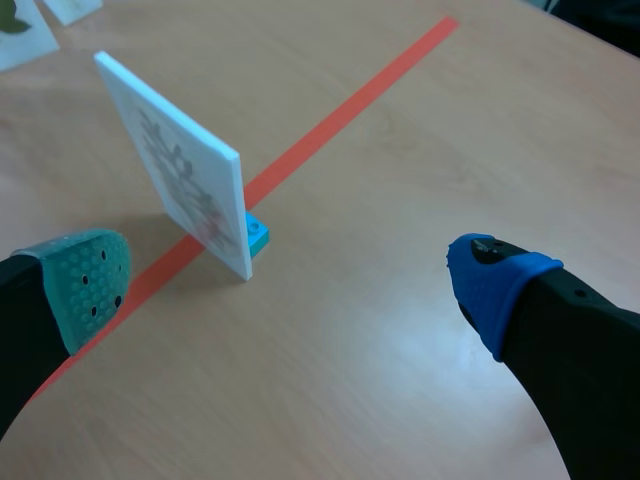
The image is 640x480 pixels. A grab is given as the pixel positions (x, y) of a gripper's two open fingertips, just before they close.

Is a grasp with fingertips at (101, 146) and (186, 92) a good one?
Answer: Yes

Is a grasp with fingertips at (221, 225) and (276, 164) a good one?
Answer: No

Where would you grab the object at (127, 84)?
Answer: [[143, 183], [206, 112]]

